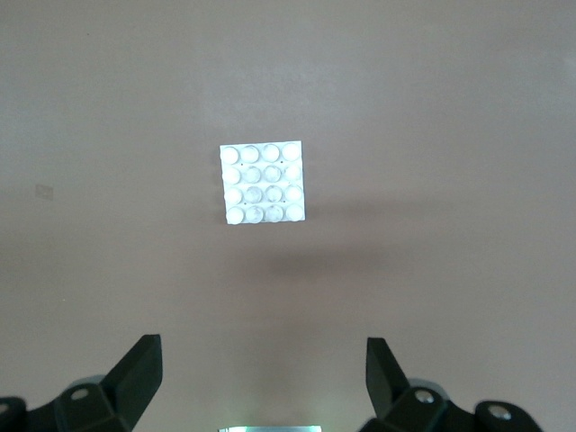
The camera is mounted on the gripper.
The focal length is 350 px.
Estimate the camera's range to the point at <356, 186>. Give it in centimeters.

55.8 centimeters

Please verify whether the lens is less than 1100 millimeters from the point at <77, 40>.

yep

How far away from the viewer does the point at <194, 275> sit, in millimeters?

598 millimeters

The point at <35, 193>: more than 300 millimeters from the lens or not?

yep

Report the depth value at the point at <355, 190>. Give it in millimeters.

560 millimeters

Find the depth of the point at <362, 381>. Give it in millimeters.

629 millimeters

